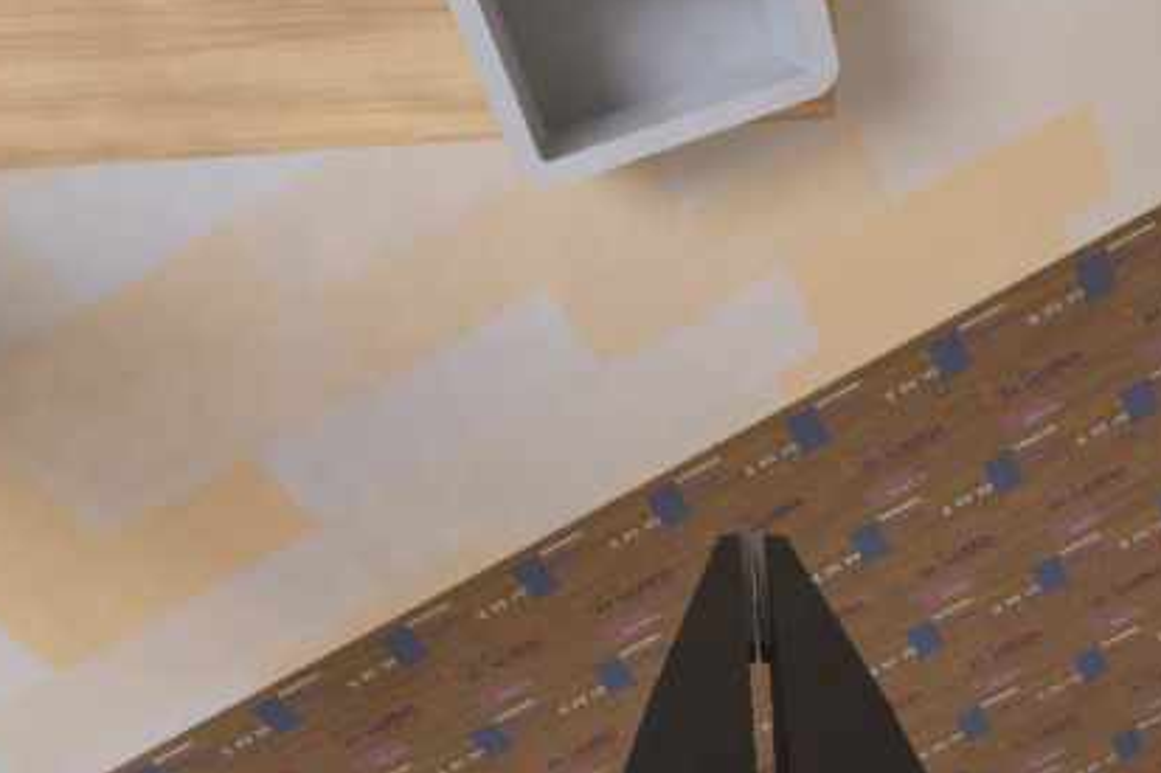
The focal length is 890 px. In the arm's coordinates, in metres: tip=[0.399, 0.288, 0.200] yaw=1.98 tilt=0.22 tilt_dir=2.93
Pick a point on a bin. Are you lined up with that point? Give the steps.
Bin: at (645, 12)
Where the gripper would land: (659, 242)
Error right in the image ~ -0.005 m
Error up in the image ~ 0.083 m
Image right, in the arm's axes = (cos(yaw), sin(yaw)) = (cos(1.98), sin(1.98)) = (-0.398, 0.917)
Image up, in the arm's axes = (-sin(yaw), cos(yaw)) = (-0.917, -0.398)
Move = error right * image right + error up * image up = -0.005 * (-0.398, 0.917) + 0.083 * (-0.917, -0.398) = (-0.074, -0.038) m
Goal = tip + move = (0.399, 0.288) + (-0.074, -0.038) = (0.325, 0.250) m
Length of the move = sqrt((-0.074)**2 + (-0.038)**2) = 0.083 m
Lined up (within 0.02 m)? 0.083 >= 0.02, so no
